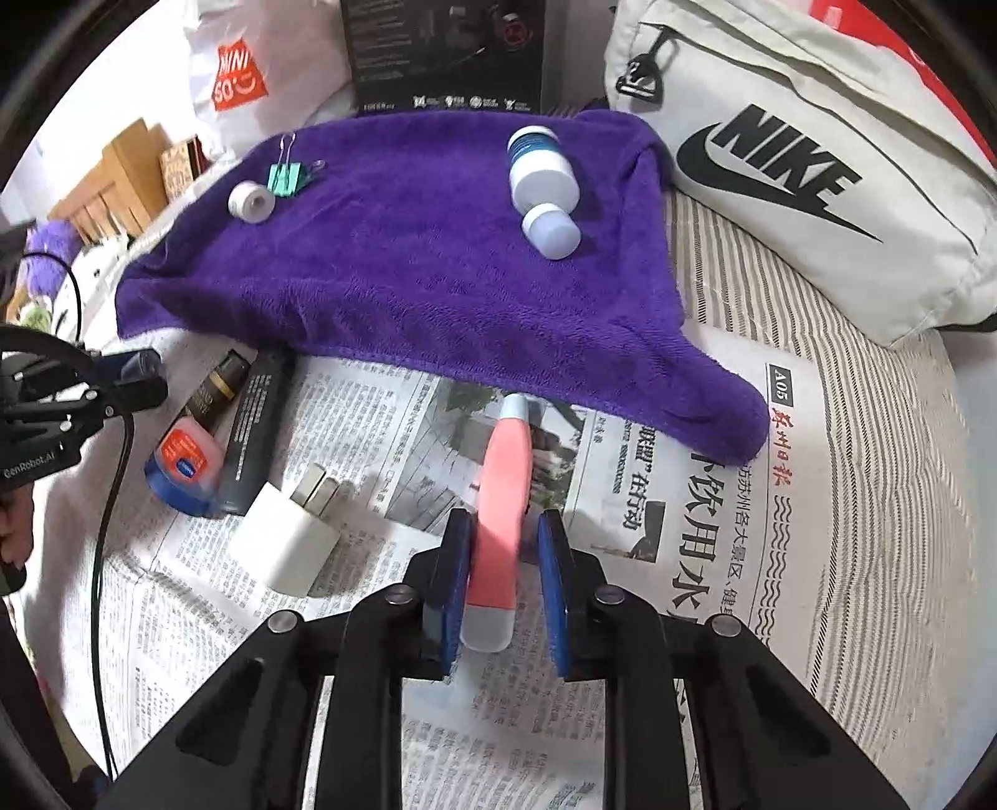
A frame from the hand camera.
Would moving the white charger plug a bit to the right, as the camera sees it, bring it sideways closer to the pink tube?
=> Yes
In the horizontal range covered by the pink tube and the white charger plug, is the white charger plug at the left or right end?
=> Left
